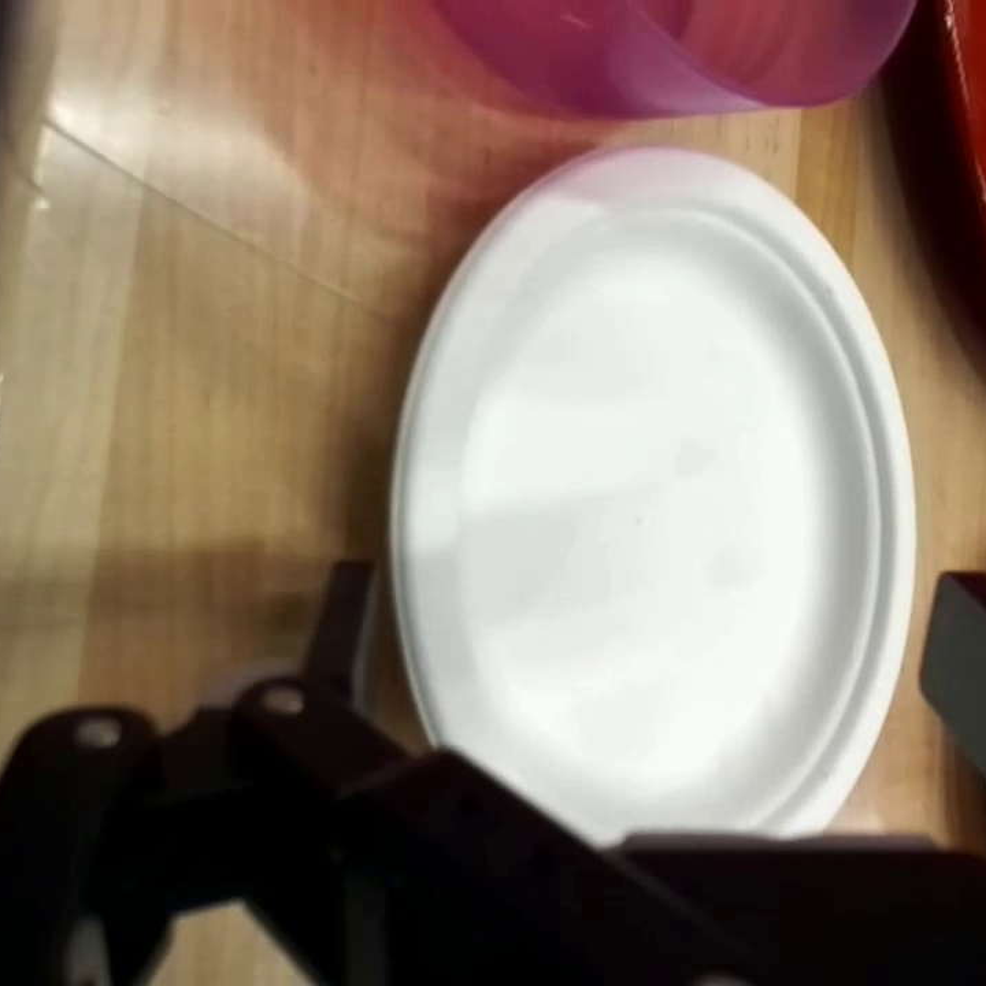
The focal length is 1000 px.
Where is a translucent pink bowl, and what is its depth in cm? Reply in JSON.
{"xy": [603, 56], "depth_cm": 16.3}
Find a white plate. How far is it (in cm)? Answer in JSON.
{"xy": [658, 525], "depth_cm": 21.2}
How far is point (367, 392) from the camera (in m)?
0.17
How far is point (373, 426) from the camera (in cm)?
17.0
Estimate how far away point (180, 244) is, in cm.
15.1
